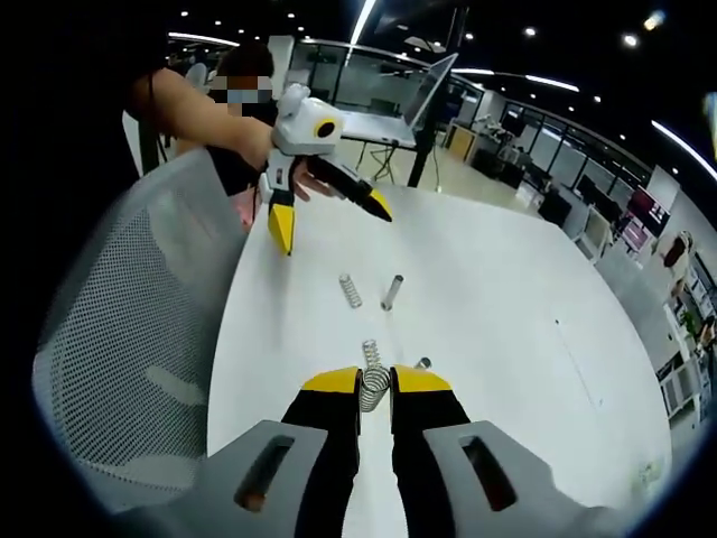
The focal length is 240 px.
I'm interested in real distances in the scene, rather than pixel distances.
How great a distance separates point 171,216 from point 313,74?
223.41 inches

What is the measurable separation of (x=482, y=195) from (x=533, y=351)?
11.822ft

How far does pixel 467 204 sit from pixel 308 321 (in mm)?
634

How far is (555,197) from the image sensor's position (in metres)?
3.44

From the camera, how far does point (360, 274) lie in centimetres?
36.1

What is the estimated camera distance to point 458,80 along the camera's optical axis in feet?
13.77

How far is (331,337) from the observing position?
269 mm

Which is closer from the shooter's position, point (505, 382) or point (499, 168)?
point (505, 382)

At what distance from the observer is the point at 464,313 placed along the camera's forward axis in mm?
344

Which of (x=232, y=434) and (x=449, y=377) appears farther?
(x=449, y=377)

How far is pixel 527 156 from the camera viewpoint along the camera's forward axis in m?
4.06

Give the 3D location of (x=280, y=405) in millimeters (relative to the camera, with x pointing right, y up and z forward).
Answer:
(-87, -139, 195)

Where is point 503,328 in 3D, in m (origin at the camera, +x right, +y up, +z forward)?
(0.221, -0.104, 0.334)

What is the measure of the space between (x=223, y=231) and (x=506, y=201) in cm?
434.5

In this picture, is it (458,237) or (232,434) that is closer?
(232,434)

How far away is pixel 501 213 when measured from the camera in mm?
736

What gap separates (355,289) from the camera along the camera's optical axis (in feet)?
1.07
